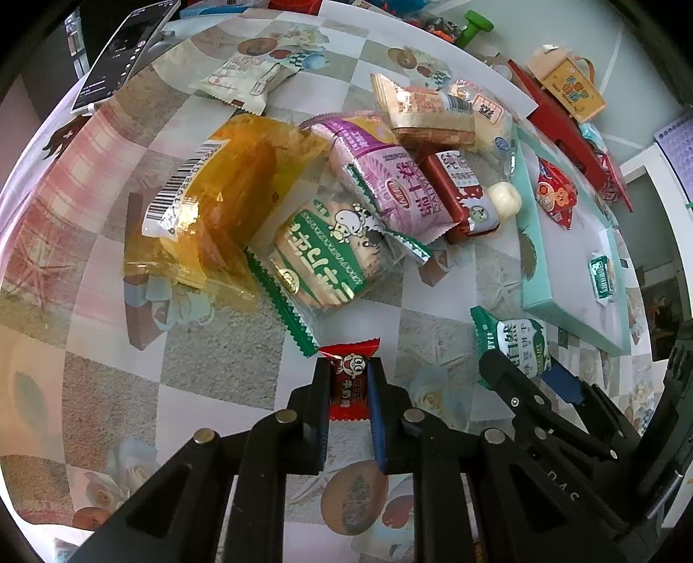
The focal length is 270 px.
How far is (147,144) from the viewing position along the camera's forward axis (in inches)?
4.60

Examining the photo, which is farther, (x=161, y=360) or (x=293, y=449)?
(x=161, y=360)

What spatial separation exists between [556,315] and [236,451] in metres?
0.241

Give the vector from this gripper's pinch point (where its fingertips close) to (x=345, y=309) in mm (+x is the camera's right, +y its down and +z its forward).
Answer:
(1, -29, 11)

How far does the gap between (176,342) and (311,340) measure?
69mm

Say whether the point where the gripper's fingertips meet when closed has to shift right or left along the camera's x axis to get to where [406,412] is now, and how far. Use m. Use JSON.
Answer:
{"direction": "right", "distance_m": 0.020}

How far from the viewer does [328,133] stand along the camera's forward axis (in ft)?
0.424

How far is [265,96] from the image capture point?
14.5cm

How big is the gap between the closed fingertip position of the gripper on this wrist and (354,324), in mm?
24

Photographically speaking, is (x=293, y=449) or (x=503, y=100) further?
(x=503, y=100)

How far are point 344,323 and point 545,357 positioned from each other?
0.145 m

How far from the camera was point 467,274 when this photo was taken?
0.174 meters

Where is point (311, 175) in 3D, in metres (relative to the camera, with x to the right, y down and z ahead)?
(-0.021, -0.077, 0.153)

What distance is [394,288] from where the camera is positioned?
153mm

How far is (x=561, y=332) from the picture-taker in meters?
0.199

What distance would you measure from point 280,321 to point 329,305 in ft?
0.107

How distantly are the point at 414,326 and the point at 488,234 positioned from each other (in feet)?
0.360

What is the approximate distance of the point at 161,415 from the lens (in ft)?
0.332

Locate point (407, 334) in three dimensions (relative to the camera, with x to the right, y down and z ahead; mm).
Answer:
(36, 21, 149)

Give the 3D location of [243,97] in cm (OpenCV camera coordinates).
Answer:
(-7.3, -14.3, 13.9)

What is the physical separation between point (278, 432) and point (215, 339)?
0.230 ft

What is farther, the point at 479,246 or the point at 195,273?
the point at 479,246

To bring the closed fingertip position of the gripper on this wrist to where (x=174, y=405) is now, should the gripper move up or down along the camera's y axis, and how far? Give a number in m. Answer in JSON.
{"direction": "down", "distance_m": 0.019}

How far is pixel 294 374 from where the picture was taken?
0.126m

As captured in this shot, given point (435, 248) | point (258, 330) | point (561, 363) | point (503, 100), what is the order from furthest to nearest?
1. point (503, 100)
2. point (561, 363)
3. point (435, 248)
4. point (258, 330)

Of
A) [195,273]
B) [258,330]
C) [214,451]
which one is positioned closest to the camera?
[214,451]

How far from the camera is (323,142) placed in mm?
130
